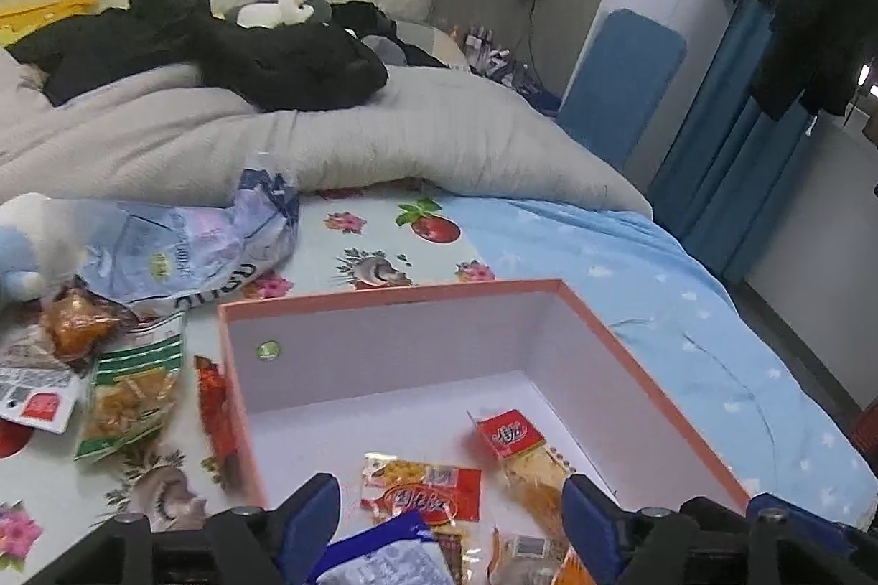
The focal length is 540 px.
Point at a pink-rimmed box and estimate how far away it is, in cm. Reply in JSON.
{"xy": [335, 377], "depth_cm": 45.0}
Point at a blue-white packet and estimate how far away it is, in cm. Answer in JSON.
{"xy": [395, 565], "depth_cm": 33.9}
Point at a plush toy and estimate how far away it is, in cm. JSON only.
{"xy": [4, 247], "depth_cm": 36.7}
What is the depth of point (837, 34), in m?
0.874
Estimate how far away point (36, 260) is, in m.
0.397
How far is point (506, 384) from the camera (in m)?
0.543
